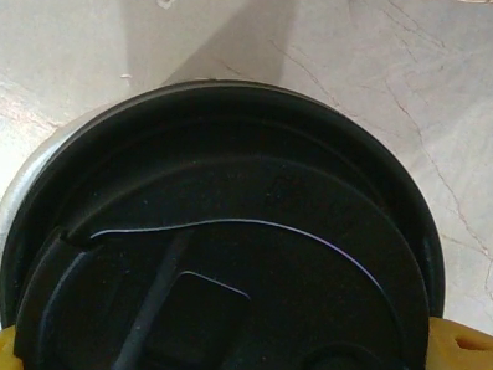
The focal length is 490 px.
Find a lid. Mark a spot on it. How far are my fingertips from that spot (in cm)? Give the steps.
Where the fingertips would meet: pixel (231, 355), depth ≈ 9.3 cm
Lid: pixel (216, 294), depth ≈ 7.9 cm
Ahead = object depth - fingertip depth = 7.9 - 9.3 = -1.4 cm
Right of the fingertips ≈ -0.3 cm
Down from the fingertips ≈ -1.5 cm
Straight-line distance = sqrt(ahead^2 + right^2 + down^2) = sqrt((-1.4)^2 + (-0.3)^2 + (-1.5)^2) = 2.1 cm
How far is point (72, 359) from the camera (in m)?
0.08
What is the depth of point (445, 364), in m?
0.08
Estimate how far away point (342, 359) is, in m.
0.08
